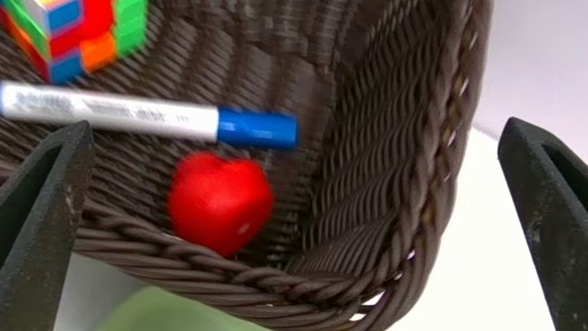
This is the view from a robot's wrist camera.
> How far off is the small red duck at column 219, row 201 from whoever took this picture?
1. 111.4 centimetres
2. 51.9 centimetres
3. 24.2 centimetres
3. 24.2 centimetres
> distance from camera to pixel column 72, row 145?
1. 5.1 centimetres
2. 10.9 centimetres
2. 10.9 centimetres
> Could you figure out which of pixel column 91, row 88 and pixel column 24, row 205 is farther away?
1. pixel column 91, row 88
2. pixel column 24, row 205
1. pixel column 91, row 88
